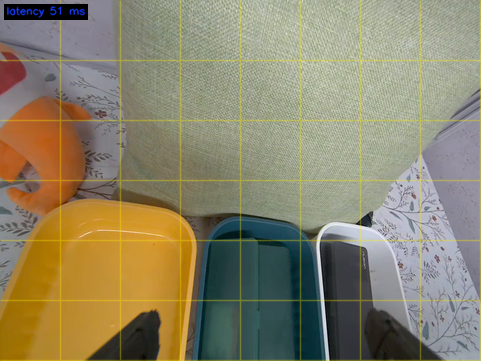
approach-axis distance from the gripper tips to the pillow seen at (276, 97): 15.1 centimetres
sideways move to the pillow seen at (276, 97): 0.6 centimetres right
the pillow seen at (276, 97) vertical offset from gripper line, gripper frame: 6.8 centimetres up
